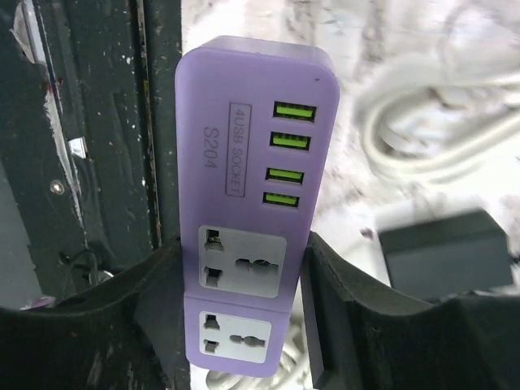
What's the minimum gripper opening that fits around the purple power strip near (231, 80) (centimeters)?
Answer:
4.8 centimetres
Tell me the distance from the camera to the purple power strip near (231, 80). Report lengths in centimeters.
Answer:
9.1 centimetres
